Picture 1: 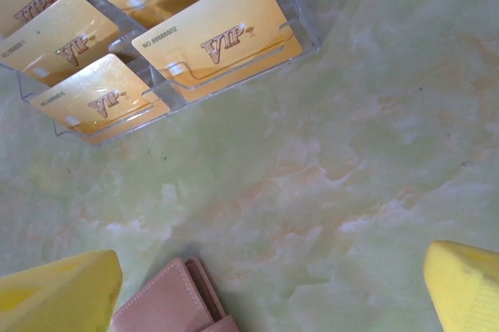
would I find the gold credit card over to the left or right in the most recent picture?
Left.
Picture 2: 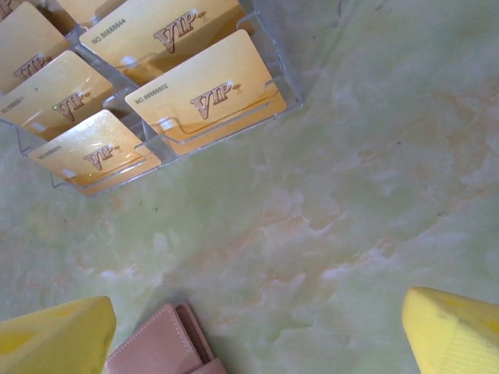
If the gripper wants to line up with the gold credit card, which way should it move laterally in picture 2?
Left.
